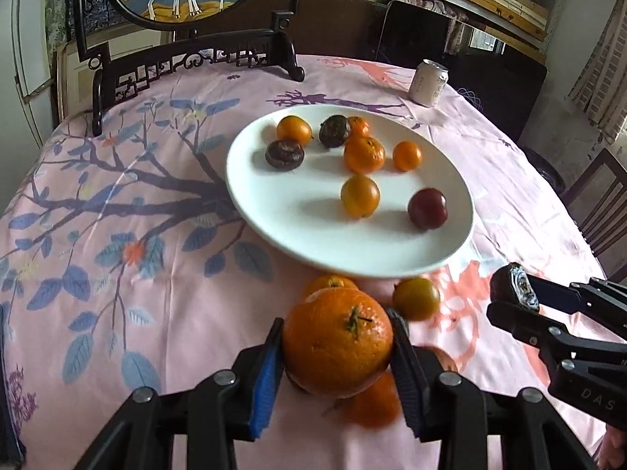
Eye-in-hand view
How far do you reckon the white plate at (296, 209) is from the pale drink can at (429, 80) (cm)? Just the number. 41.3
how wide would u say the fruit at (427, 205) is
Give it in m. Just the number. 0.037
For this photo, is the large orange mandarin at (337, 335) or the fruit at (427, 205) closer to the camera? large orange mandarin
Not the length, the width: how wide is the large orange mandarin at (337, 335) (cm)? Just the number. 3.9
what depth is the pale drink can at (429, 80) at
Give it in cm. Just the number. 45.6
